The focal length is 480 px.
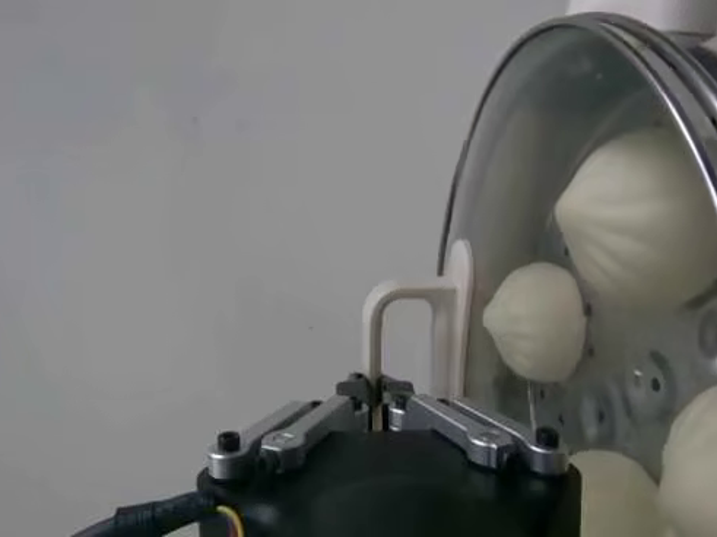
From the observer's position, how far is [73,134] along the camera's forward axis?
0.52m

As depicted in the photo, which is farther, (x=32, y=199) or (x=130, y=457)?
(x=130, y=457)

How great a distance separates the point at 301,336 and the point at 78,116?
345 mm

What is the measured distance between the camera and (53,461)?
564 millimetres

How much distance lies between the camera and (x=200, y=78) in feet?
1.69

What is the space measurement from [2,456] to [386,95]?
618mm

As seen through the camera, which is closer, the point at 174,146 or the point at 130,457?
the point at 174,146

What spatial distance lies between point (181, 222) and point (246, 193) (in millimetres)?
80

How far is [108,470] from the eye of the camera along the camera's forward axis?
56.9cm

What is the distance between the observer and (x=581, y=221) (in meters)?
0.21

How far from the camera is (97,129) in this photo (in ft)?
1.70

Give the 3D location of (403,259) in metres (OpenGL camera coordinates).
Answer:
(0.051, 0.011, -0.551)

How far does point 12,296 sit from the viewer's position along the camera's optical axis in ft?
1.76

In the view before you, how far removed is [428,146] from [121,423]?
0.48 metres

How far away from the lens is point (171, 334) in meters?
0.55

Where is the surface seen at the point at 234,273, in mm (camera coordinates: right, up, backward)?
(-142, -6, -545)

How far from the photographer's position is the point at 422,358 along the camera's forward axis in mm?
568

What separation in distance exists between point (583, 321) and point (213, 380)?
16.66 inches

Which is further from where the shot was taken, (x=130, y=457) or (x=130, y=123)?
(x=130, y=457)

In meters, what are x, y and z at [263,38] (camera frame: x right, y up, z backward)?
(-0.102, 0.246, -0.513)

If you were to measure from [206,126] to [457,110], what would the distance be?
0.909 feet
